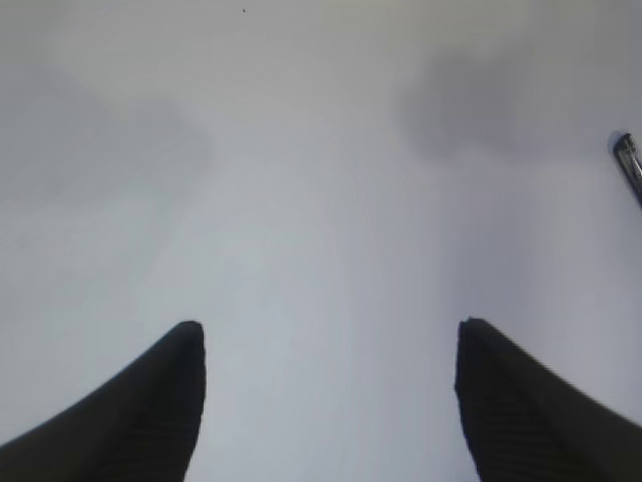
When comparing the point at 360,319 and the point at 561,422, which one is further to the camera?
the point at 360,319

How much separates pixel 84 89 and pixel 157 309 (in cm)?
15.6

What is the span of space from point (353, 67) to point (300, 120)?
1.96 inches

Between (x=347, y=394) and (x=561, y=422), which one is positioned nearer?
(x=561, y=422)

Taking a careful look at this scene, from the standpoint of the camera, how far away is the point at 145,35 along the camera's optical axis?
332 millimetres

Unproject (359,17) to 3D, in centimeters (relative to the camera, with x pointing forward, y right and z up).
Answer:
(32.7, 2.5, 14.9)

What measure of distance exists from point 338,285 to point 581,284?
0.158 m

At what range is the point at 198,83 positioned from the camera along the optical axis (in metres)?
0.332

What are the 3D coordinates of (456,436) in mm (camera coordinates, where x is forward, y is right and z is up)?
(332, 89, -128)

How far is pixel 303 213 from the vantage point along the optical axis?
0.332 m

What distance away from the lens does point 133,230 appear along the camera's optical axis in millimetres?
336

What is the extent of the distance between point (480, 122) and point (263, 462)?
0.877 feet

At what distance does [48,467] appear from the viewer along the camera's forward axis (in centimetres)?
6.5

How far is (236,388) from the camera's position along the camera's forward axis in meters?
0.336

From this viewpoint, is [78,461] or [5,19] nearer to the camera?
[78,461]

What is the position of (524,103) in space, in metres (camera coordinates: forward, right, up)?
(0.325, 0.134, 0.090)

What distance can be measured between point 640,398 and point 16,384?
1.357 feet

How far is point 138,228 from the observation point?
1.102 feet

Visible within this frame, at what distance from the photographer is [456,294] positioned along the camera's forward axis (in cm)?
33.0

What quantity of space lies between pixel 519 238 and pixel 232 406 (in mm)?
221

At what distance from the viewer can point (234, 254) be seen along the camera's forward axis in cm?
33.4
